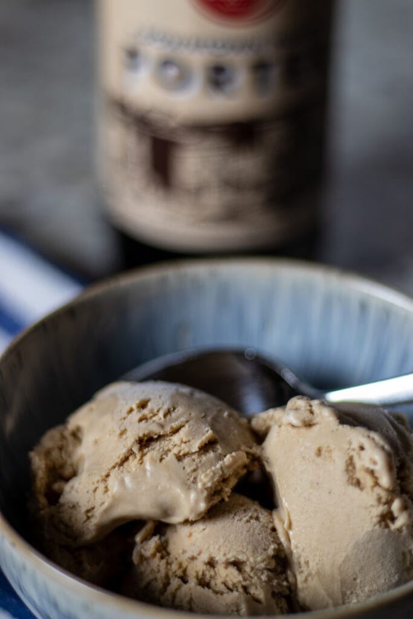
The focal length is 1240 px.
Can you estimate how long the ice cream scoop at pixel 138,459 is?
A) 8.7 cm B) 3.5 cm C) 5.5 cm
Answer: C
